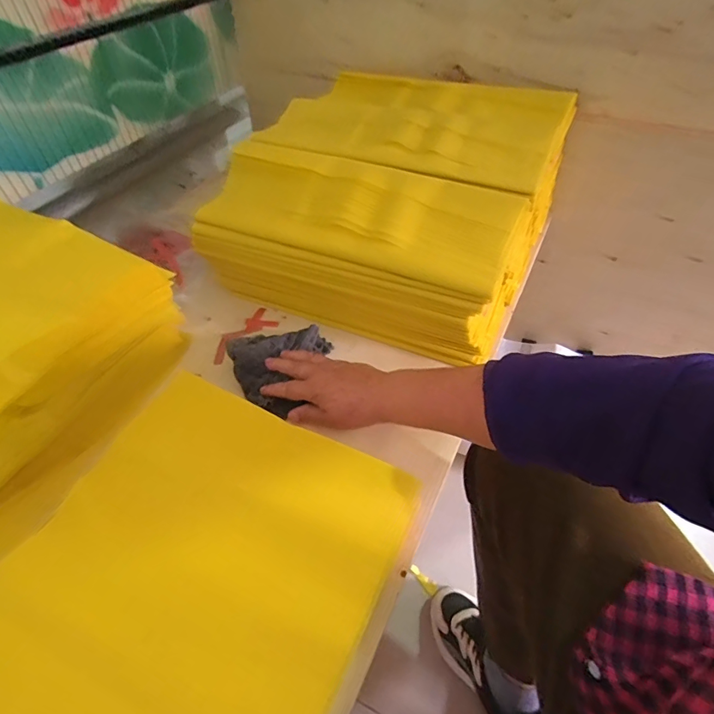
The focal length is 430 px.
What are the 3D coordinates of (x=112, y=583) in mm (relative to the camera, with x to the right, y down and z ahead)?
(-190, 176, 335)

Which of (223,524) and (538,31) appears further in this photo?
(538,31)

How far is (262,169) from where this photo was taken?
0.522m

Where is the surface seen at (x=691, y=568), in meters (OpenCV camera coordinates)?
(0.294, 0.185, 0.378)

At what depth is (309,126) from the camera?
0.574 m

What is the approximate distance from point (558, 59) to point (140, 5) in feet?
2.061

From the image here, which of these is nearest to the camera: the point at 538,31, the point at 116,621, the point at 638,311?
the point at 116,621

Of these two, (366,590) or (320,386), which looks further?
(320,386)

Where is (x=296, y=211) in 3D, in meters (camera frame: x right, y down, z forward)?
(-0.068, -0.164, 0.487)

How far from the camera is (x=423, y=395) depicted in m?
0.396

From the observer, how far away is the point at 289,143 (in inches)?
21.57

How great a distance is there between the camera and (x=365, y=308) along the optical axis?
513mm

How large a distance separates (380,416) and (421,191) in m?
0.251

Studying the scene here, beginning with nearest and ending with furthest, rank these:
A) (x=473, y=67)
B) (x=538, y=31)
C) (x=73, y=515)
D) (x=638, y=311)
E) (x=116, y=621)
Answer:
1. (x=116, y=621)
2. (x=73, y=515)
3. (x=538, y=31)
4. (x=473, y=67)
5. (x=638, y=311)

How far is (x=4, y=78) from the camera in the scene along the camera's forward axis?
52.7 centimetres

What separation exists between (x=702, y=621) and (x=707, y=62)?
0.657m

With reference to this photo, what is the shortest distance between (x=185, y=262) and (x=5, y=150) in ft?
0.813

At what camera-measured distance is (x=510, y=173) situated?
48.8 centimetres

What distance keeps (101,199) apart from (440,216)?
0.640 meters

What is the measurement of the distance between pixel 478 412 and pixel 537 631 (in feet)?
0.739

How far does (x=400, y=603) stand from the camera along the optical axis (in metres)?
0.725

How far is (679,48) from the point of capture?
56.2 centimetres
